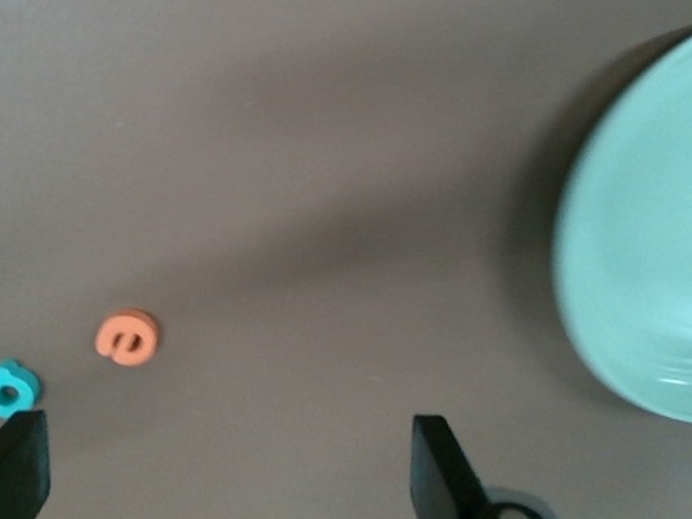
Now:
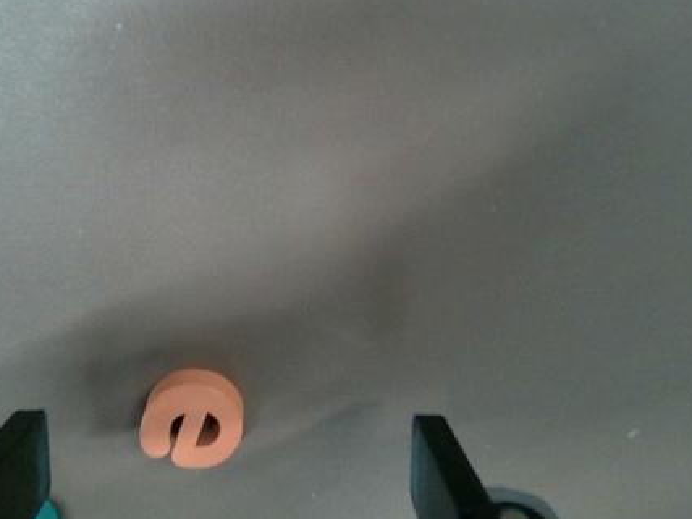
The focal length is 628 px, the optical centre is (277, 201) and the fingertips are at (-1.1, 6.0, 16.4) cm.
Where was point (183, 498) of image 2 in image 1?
[116, 382]
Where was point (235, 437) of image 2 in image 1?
[151, 349]
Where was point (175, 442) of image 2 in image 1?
[115, 348]
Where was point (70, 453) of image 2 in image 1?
[54, 352]
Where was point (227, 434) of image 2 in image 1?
[147, 347]
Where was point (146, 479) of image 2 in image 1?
[96, 368]
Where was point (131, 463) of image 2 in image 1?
[89, 358]
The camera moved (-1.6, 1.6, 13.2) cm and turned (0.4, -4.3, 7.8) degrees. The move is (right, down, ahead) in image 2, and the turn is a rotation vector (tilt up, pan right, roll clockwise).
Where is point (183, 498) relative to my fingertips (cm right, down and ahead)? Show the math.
Match in image 1: (116, 382)
Lens distortion: small
With the camera's turn undone = (116, 382) rotated by (-0.4, 4.3, -7.8) degrees = (191, 401)
Disparity in y = 401 - 498 = -97 px
Pixels from centre = 401 - 201 = 200 px
Depth = (focal length * move down - pixels from centre * move ahead) / disparity = (628 * 1.6 - 200 * 13.2) / (-97) = (1004.8 - 2640) / (-97) = -1635.2 / (-97) = 16.9 cm
Right of the camera = (x - centre x) * depth / focal length = (183 - 277) * 16.9 / 628 = -2.5 cm
Down from the camera = (y - centre y) * depth / focal length = (498 - 201) * 16.9 / 628 = 8.0 cm
From the fingertips = (right, down, depth) - fingertips = (-2.5, 8.0, 16.9) - (-1.1, 6.0, 16.4) = (-1.4, 2.0, 0.5) cm
Would the fingertips close on that exact spot? no
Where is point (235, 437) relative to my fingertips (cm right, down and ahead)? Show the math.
Match in image 1: (151, 349)
Lens distortion: small
With the camera's turn undone = (151, 349) rotated by (-0.4, 4.3, -7.8) degrees = (220, 364)
Disparity in y = 364 - 437 = -73 px
Pixels from centre = 364 - 201 = 163 px
Depth = (focal length * move down - pixels from centre * move ahead) / disparity = (628 * 1.6 - 163 * 13.2) / (-73) = (1004.8 - 2151.6) / (-73) = -1146.8 / (-73) = 15.7 cm
Right of the camera = (x - centre x) * depth / focal length = (235 - 277) * 15.7 / 628 = -1.1 cm
Down from the camera = (y - centre y) * depth / focal length = (437 - 201) * 15.7 / 628 = 5.9 cm
From the fingertips = (right, down, depth) - fingertips = (-1.1, 5.9, 15.7) - (-1.1, 6.0, 16.4) = (0.0, -0.1, -0.7) cm
Would the fingertips close on that exact spot? yes
